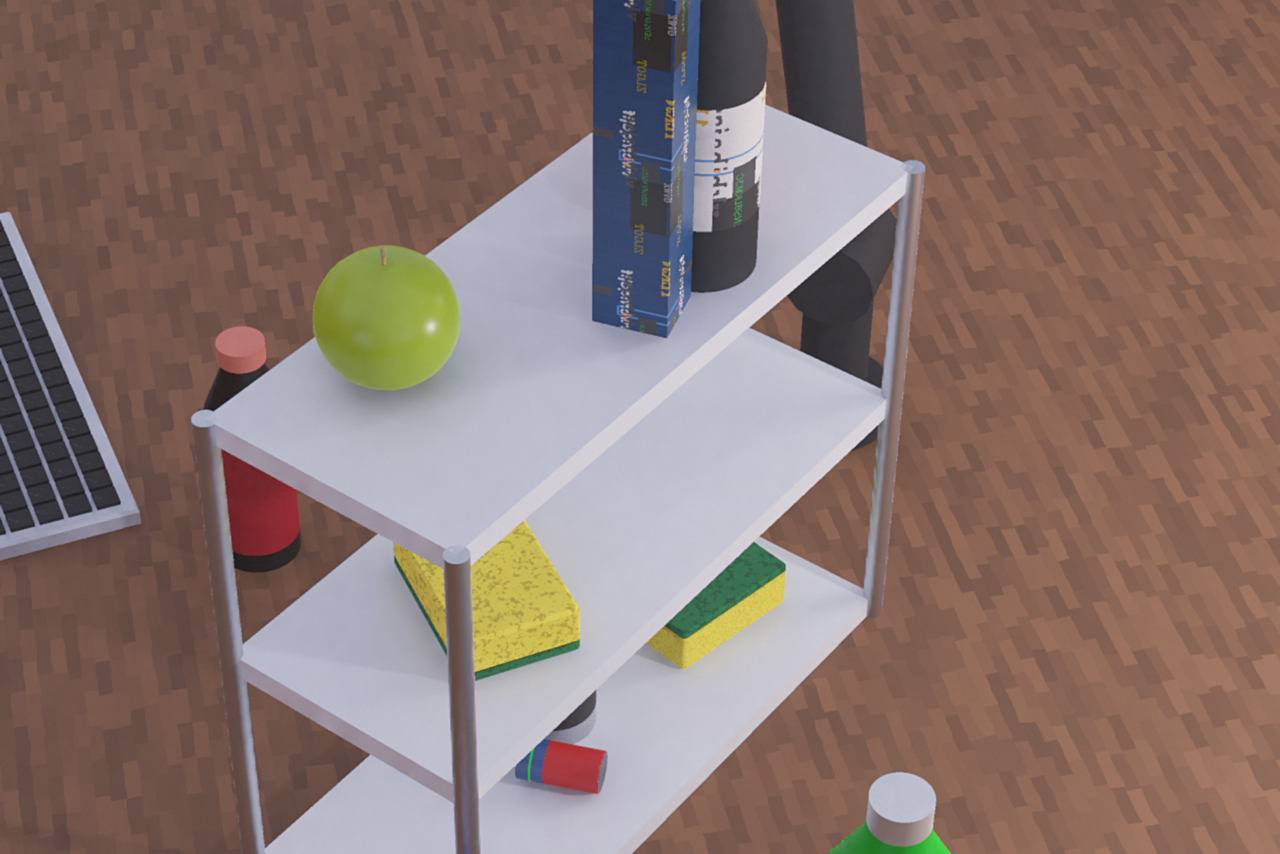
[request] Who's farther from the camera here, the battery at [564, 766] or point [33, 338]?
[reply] Point [33, 338].
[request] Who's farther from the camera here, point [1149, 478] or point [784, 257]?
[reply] Point [1149, 478].
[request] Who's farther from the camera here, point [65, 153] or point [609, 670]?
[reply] Point [65, 153].
